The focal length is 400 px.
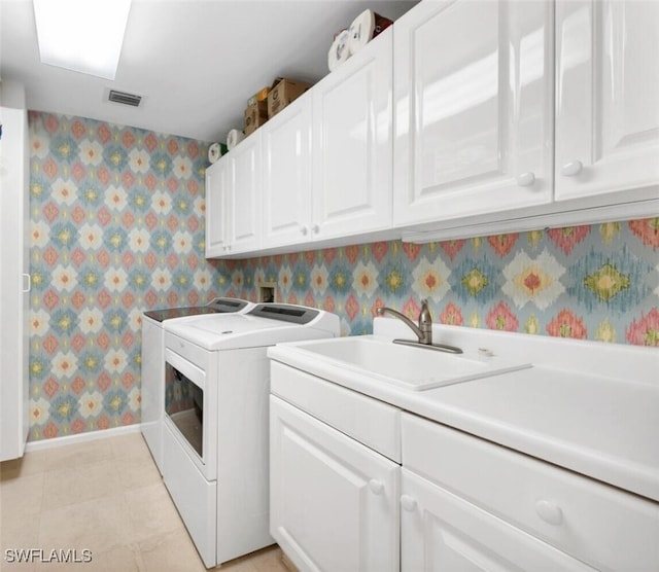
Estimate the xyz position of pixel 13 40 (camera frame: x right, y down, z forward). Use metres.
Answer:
(-1.48, -1.15, 1.89)

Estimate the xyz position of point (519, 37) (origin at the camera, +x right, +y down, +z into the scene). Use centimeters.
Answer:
(48, -62, 101)

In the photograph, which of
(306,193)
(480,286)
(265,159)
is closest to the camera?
(480,286)

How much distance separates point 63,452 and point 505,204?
3133 millimetres

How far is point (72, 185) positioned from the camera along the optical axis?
9.36 feet

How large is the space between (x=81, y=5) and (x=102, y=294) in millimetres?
1928

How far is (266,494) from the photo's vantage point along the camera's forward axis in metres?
1.78

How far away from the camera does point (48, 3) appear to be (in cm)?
159

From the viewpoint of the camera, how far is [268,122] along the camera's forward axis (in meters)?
2.22

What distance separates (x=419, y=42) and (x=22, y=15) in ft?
5.53

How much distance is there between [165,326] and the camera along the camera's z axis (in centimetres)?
232

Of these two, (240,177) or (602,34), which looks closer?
(602,34)

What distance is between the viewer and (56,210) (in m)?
2.80

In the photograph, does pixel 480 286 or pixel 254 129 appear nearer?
pixel 480 286

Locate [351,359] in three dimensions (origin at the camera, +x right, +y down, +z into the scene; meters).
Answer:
(0.10, 0.32, 1.76)

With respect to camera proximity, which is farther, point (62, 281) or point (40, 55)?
point (62, 281)

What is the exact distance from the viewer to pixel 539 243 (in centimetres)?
136

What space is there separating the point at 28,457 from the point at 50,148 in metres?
2.08

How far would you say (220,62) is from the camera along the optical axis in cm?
209

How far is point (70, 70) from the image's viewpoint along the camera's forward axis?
2.15 metres

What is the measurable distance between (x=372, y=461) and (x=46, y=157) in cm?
298

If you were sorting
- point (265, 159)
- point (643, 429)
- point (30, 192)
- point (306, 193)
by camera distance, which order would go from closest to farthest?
1. point (643, 429)
2. point (306, 193)
3. point (265, 159)
4. point (30, 192)

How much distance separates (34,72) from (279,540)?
2.64 m
